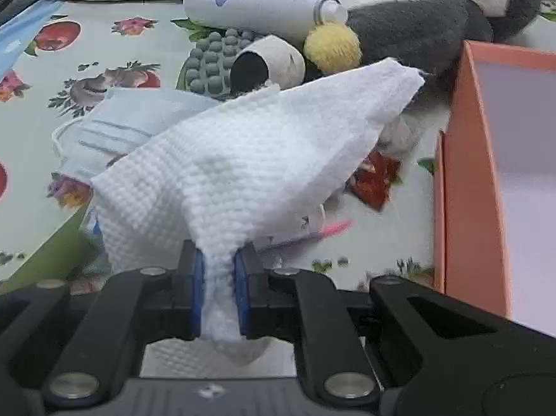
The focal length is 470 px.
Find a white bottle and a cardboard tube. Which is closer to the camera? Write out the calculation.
White bottle: pixel (257, 0), depth ≈ 43.6 cm
Cardboard tube: pixel (266, 64), depth ≈ 34.7 cm
Comparison: 34.7 < 43.6
Answer: cardboard tube
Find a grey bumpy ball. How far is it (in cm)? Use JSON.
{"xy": [213, 61], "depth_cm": 44.7}
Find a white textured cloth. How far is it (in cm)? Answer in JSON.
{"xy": [257, 152], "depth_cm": 14.7}
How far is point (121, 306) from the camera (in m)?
0.080
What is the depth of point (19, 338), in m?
0.065
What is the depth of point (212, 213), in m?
0.140
